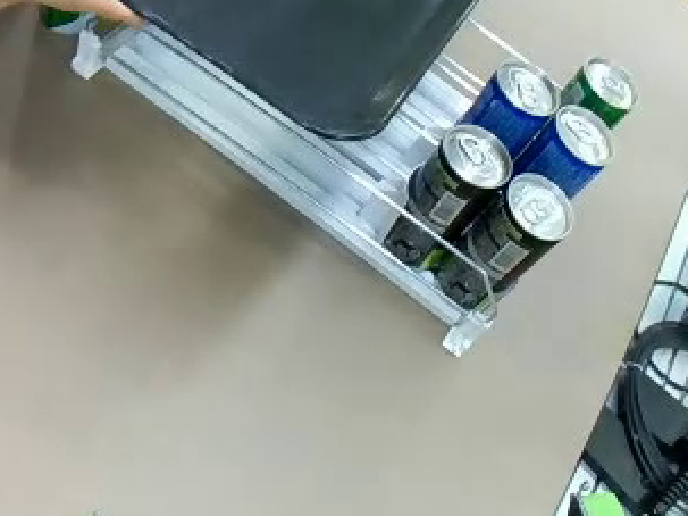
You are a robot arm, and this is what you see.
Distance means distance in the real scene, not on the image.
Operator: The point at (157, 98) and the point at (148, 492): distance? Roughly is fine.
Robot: 0.30 metres
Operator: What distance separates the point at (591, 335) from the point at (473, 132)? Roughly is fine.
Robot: 0.23 metres
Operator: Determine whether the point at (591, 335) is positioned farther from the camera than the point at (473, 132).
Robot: Yes
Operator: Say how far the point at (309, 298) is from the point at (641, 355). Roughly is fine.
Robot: 0.46 metres
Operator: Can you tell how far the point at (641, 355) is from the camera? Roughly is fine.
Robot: 0.87 metres
